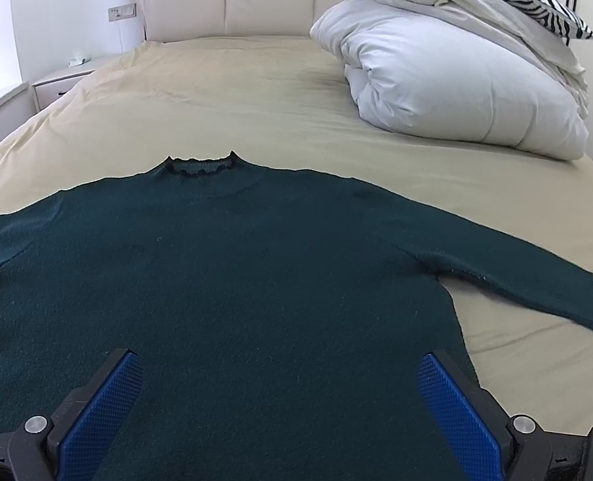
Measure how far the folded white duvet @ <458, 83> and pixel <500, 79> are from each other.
about 4.0 inches
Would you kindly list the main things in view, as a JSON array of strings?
["dark green long-sleeved top", "bed with a beige sheet", "white duvet", "black-and-white striped fabric", "headboard", "white nightstand", "wall socket", "two gripper fingers with blue pads"]
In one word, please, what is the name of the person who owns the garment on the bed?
Unknown
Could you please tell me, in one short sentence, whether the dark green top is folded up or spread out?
The dark green top is spread out flat.
